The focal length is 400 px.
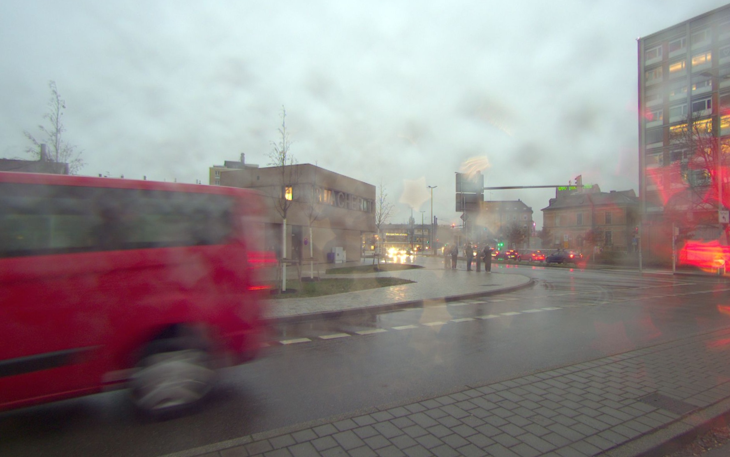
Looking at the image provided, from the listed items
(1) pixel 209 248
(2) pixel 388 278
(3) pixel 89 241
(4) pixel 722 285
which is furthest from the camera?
(4) pixel 722 285

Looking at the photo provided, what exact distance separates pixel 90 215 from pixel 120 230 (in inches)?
9.2

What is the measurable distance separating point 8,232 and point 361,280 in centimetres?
1458

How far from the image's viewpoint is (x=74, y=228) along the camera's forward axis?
3108mm

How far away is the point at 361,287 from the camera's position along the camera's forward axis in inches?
528

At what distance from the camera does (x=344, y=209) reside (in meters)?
36.9

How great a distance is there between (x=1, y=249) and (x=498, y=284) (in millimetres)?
13108

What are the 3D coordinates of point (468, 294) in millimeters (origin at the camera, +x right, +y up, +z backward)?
(3062, -1880, -11944)

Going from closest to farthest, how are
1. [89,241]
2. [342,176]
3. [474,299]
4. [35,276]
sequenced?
[35,276]
[89,241]
[474,299]
[342,176]

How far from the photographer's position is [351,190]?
3833 cm

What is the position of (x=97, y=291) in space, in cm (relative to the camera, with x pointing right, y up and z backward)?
(-206, -46, -313)

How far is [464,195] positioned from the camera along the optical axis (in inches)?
1030

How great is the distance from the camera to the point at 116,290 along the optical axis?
125 inches

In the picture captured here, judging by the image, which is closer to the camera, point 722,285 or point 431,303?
point 431,303

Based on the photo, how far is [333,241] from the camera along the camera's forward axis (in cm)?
3505

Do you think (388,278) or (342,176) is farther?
(342,176)

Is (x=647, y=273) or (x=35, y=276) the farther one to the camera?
(x=647, y=273)

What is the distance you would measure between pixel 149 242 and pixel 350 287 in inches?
423

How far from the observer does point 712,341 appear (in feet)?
77.0

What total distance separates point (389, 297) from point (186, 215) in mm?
7282

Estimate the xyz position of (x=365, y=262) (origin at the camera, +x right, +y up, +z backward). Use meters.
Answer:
(0.06, -2.53, -31.03)

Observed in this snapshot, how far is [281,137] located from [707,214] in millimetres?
27363

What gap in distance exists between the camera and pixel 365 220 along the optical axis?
40964 mm
